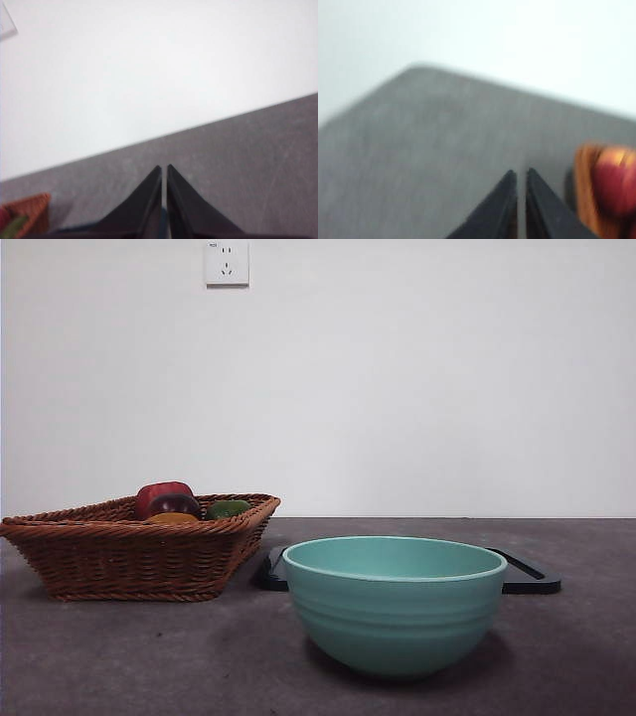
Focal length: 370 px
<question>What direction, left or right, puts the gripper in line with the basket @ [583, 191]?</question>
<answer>Right</answer>
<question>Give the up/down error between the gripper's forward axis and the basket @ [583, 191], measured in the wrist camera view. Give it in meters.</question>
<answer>0.16 metres down</answer>
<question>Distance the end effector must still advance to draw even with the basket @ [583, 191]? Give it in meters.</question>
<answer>0.22 metres</answer>
